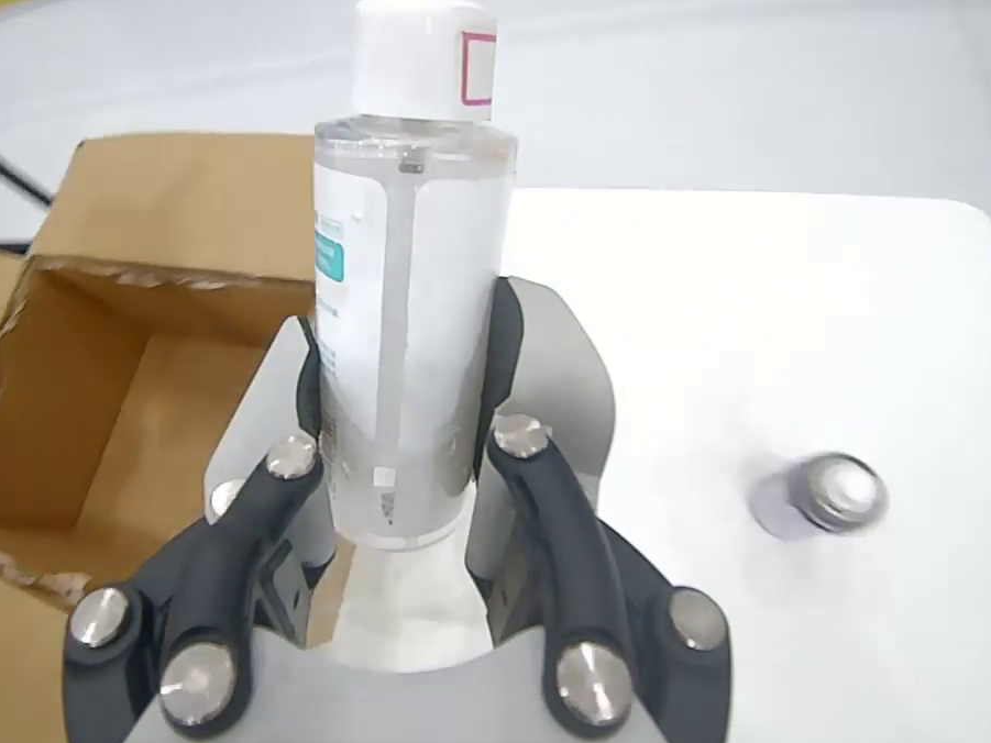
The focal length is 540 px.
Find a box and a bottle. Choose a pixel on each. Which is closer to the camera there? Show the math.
Box: at (54, 389), depth ≈ 48.1 cm
Bottle: at (405, 290), depth ≈ 9.6 cm
Compare the depths: 9.6 < 48.1
Closer to the camera: bottle
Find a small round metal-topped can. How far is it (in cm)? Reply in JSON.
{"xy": [817, 496], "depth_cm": 28.7}
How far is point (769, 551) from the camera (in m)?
0.355
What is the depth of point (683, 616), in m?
0.067
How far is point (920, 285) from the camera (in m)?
0.387
